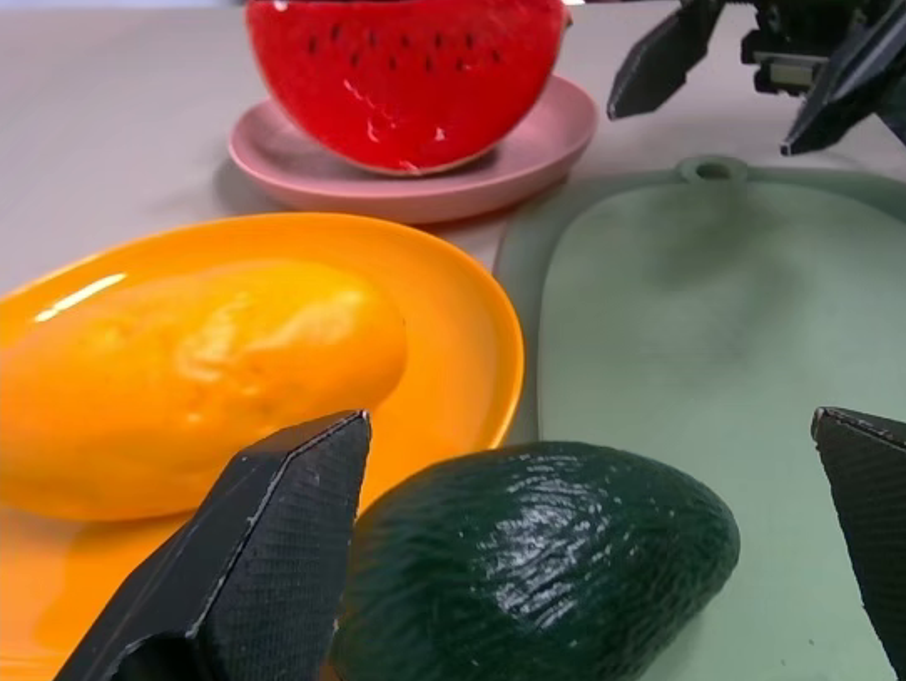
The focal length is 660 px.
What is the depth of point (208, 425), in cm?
16.8
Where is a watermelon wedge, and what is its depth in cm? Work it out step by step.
Pixel: (408, 87)
Edges: (270, 89), (548, 80)
Size in pixels = sqrt((548 - 270)^2 + (89 - 80)^2) = 278 px
True size: about 13.8 cm
Depth = focal length * true size / size in pixels = 660 * 13.8 / 278 = 32.8 cm
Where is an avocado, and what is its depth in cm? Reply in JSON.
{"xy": [524, 579], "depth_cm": 12.1}
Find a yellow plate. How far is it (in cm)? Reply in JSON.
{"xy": [453, 400], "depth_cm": 21.0}
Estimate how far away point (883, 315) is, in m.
0.245
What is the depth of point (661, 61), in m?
0.271
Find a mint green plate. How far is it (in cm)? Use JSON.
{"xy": [709, 300], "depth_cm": 25.5}
